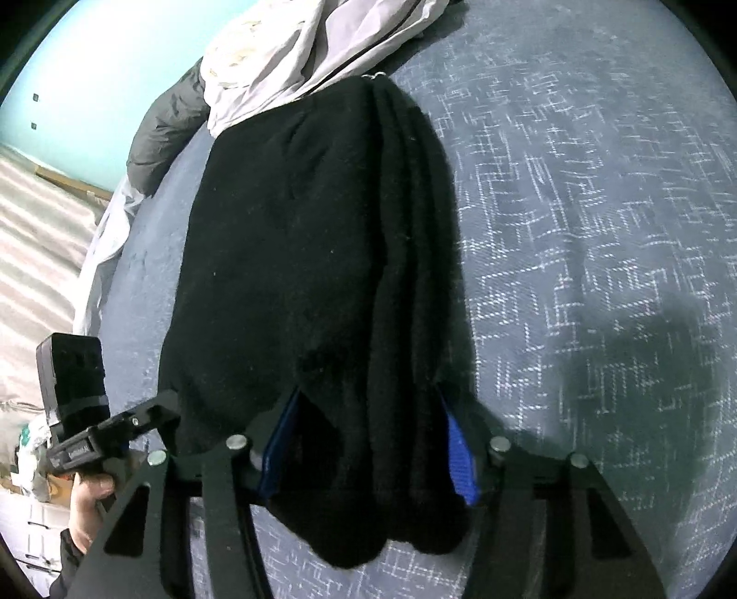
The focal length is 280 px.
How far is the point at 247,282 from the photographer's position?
0.136 meters

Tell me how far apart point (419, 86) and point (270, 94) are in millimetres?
207

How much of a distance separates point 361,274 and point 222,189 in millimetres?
160

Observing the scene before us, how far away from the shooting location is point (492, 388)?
10.3 centimetres

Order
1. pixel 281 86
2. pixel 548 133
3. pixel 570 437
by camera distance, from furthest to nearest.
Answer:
1. pixel 281 86
2. pixel 548 133
3. pixel 570 437

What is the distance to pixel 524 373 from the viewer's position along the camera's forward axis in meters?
0.097

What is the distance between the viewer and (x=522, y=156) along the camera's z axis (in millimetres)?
117

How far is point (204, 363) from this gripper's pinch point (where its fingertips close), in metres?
0.090

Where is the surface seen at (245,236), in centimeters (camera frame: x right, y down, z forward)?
(-7.1, -4.5, 14.9)

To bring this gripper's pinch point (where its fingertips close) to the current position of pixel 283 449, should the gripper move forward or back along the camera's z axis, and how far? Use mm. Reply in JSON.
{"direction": "back", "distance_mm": 51}

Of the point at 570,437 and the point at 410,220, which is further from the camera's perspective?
the point at 410,220

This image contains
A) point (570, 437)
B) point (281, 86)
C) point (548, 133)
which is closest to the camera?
point (570, 437)

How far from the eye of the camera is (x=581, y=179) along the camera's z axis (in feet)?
0.317

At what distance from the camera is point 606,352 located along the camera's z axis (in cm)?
7.9

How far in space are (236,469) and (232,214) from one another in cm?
16.1

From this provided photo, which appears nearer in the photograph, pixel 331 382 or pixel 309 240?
pixel 331 382

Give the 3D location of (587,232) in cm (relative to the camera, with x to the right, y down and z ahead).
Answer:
(9.6, -3.6, 9.3)

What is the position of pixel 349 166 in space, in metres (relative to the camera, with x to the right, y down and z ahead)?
(-0.009, -0.074, 0.127)

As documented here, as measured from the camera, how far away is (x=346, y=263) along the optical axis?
0.371ft

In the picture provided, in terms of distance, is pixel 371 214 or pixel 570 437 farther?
pixel 371 214

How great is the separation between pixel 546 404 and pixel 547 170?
11.2 cm

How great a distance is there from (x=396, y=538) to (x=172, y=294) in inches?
15.01

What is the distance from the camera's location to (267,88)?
0.270 meters

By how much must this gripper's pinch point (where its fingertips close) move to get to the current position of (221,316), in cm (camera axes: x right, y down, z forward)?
(-8.1, -3.6, 0.9)

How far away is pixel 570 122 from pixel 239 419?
0.238 meters

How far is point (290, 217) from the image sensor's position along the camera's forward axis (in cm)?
13.5

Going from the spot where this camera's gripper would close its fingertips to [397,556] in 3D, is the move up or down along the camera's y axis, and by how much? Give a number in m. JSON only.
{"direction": "down", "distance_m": 0.077}
